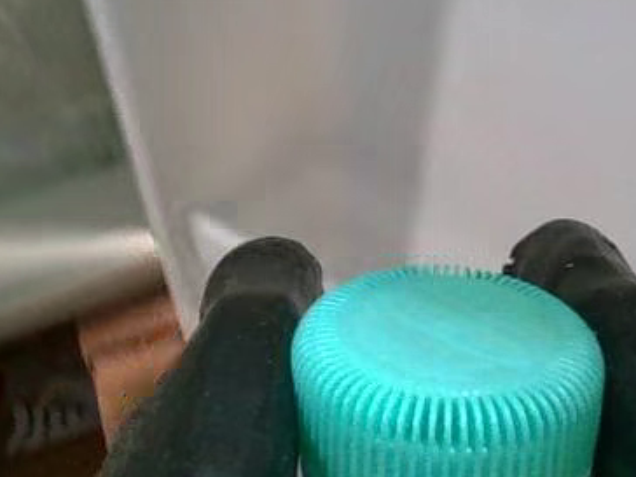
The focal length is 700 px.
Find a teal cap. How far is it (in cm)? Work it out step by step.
Pixel: (449, 385)
Edges: (301, 420), (598, 420)
Size in the image = 598 − 301 = 297 px
Real size ≈ 2.8 cm
Distance from the camera = focal length × real size / size in the image = 700 × 2.8 / 297 = 6.6 cm
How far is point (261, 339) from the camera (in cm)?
7.1
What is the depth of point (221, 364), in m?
0.067
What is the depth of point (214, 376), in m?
0.066
